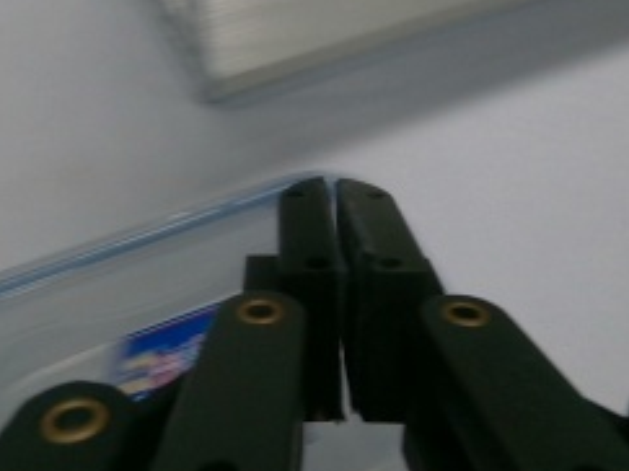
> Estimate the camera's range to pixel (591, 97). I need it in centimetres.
About 24.7 centimetres.
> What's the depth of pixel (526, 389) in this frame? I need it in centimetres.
Depth: 6.4 centimetres.
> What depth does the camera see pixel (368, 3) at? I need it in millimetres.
Depth: 248 millimetres.
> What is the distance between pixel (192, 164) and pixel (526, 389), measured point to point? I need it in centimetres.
About 17.0 centimetres apart.
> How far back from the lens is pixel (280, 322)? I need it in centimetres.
I'd say 7.6 centimetres.
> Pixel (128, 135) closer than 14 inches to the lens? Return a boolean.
True
